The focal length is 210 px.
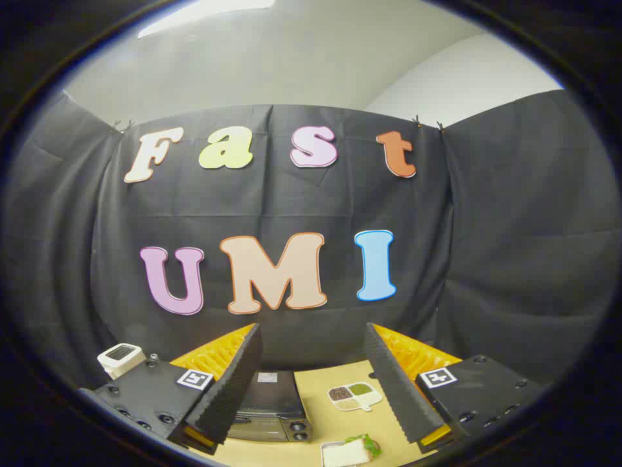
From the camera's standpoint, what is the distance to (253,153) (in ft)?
2.57

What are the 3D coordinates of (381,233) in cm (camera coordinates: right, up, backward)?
(28.3, 0.0, -81.7)

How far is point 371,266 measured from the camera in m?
0.79

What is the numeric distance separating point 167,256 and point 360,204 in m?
0.79

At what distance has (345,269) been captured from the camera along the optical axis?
774 millimetres

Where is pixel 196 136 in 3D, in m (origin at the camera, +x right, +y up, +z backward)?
(-0.511, 0.498, -0.752)

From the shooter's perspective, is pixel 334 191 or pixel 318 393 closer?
pixel 318 393

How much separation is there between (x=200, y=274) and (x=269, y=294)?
10.51 inches

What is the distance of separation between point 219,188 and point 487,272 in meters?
1.16

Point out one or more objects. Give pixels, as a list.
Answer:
- tan bench (324, 415)
- black toaster oven (270, 405)
- white tray (350, 451)

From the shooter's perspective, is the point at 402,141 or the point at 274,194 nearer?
the point at 274,194

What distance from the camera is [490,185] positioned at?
2.239 ft

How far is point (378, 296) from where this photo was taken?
78.2 cm

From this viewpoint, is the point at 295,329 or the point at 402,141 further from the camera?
the point at 402,141

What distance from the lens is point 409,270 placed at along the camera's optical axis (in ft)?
2.70

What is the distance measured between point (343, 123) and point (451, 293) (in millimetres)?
1069

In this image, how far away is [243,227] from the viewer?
0.72 metres

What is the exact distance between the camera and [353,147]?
2.848 feet
